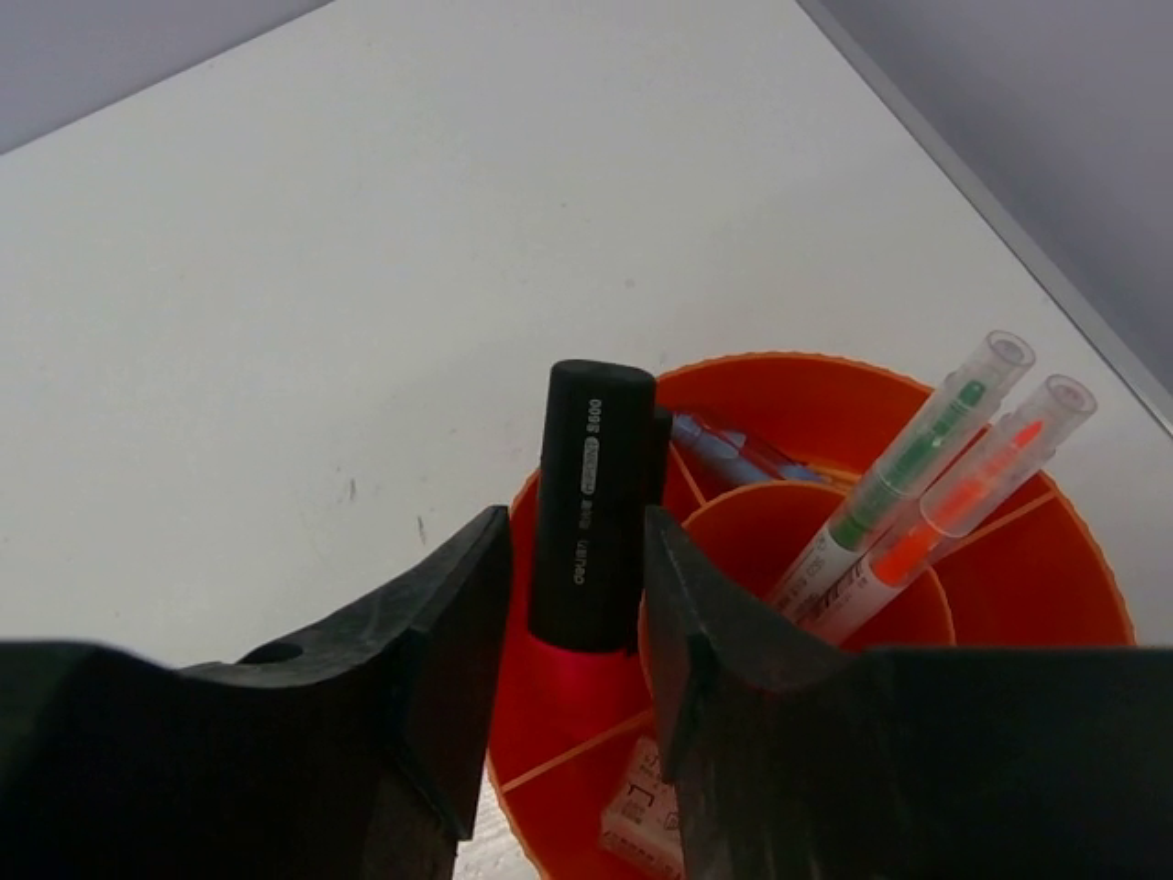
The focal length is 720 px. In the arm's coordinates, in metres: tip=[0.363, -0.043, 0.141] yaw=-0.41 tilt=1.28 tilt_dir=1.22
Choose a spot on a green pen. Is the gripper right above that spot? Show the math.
Green pen: pixel (966, 398)
Spot straight below the gripper: (583, 537)
Gap right in the image ~ 0.071 m
Gap up in the image ~ 0.011 m
Image right, in the arm's axes = (cos(yaw), sin(yaw)) = (cos(-0.41), sin(-0.41)) = (0.917, -0.399)
Image up, in the arm's axes = (-sin(yaw), cos(yaw)) = (0.399, 0.917)
Move = gap right * image right + gap up * image up = 0.071 * (0.917, -0.399) + 0.011 * (0.399, 0.917) = (0.069, -0.018) m
Goal = tip + move = (0.363, -0.043) + (0.069, -0.018) = (0.432, -0.061) m
Distance to move = sqrt(0.069**2 + (-0.018)**2) = 0.071 m
Lined up (within 0.02 m)? 0.071 >= 0.02, so no
